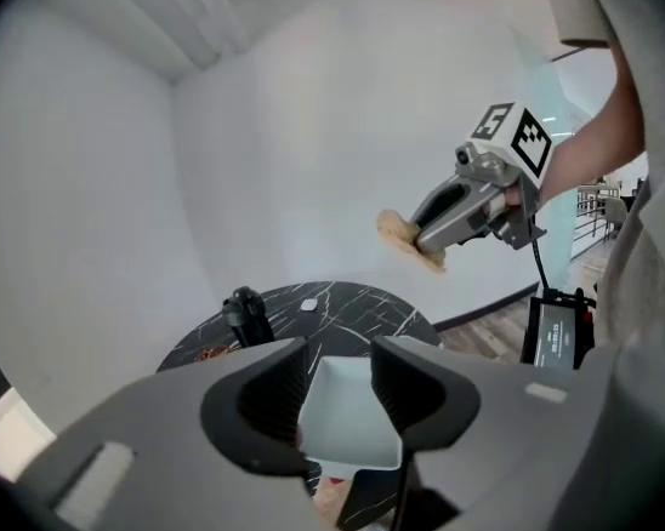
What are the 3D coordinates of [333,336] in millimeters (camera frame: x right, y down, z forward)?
(1, 191, 479)

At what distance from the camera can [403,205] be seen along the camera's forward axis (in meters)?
0.864

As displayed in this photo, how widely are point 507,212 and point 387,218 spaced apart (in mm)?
135

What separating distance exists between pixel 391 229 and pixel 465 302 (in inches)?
53.23

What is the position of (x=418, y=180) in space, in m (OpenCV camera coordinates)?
(0.438, -0.433, 0.818)

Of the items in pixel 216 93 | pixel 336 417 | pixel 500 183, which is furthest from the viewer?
pixel 216 93

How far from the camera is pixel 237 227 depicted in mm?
865

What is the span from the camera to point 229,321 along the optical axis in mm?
317

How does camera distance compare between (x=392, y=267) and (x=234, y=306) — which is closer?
(x=234, y=306)

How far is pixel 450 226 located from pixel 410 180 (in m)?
0.823

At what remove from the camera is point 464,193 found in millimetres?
167

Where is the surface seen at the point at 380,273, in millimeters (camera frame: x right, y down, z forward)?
(267, 46, 1004)

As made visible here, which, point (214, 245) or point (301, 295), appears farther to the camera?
point (214, 245)

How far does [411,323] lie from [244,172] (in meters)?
0.928

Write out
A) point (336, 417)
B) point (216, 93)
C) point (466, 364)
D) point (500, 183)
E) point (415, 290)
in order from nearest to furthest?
1. point (466, 364)
2. point (500, 183)
3. point (336, 417)
4. point (216, 93)
5. point (415, 290)

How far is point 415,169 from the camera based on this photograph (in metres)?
0.797

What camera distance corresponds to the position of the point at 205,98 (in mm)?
600

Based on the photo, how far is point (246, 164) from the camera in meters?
0.755

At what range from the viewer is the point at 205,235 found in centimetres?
86.9

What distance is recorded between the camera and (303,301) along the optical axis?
0.632 meters

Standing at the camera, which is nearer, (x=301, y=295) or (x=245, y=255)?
(x=301, y=295)

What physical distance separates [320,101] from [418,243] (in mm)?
899

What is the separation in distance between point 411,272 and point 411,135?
749 millimetres
